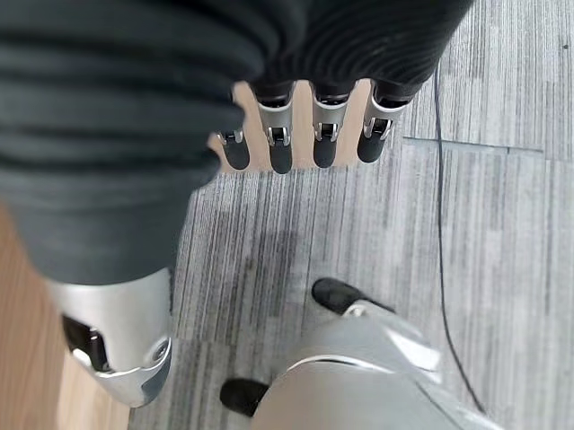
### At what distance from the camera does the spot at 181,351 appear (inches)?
The camera is 22.7 in from the spot at 181,351.

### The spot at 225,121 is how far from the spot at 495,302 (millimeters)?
Estimated: 721 mm.

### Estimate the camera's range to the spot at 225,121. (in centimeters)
Depth: 6.8 cm.

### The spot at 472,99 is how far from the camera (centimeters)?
I'd say 66.7 cm.

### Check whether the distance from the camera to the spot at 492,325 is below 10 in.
No.

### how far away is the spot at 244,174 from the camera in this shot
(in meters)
Around 0.636 m.

